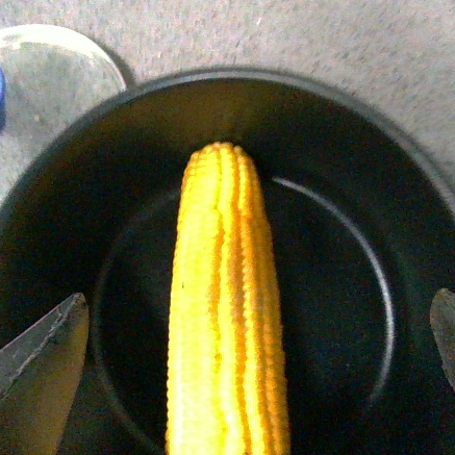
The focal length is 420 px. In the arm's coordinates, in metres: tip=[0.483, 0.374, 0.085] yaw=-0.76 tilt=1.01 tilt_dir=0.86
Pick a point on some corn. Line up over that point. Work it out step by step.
Corn: pixel (224, 300)
Where the gripper would land: (257, 346)
Offset right in the picture ≈ -0.013 m
Offset up in the picture ≈ 0.017 m
Picture right, in the arm's axes = (cos(yaw), sin(yaw)) = (cos(-0.76), sin(-0.76)) = (0.725, -0.689)
Picture up, in the arm's axes = (-sin(yaw), cos(yaw)) = (0.689, 0.725)
Move = offset right × picture right + offset up × picture up = -0.013 × (0.725, -0.689) + 0.017 × (0.689, 0.725) = (0.002, 0.021) m
Target = tip + move = (0.483, 0.374) + (0.002, 0.021) = (0.485, 0.395) m
Distance to move = √(0.002² + 0.021²) = 0.021 m
Lined up to begin with (within 0.02 m)? 0.021 ≥ 0.02, so no
